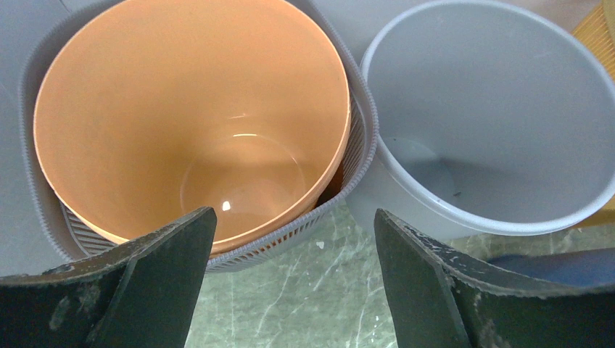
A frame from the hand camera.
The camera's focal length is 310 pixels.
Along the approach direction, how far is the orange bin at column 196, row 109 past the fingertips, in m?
0.246
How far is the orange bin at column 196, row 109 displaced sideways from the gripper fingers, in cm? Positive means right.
-14.2
